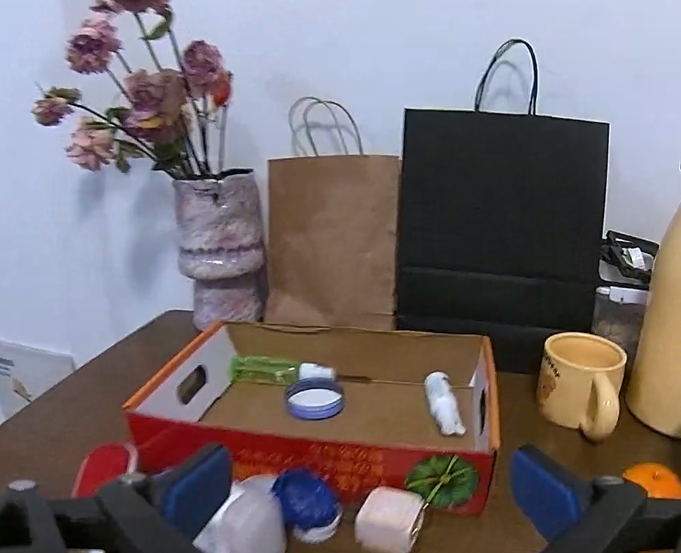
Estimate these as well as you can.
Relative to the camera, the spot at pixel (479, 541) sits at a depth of 34.9 cm.
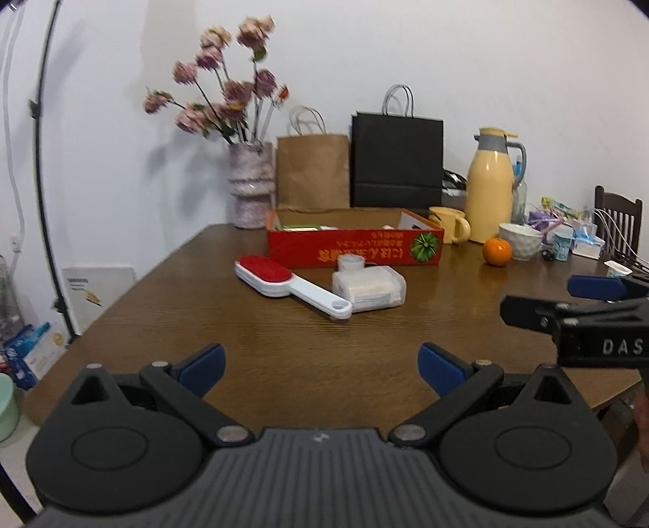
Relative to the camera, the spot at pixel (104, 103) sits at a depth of 74.6 cm.
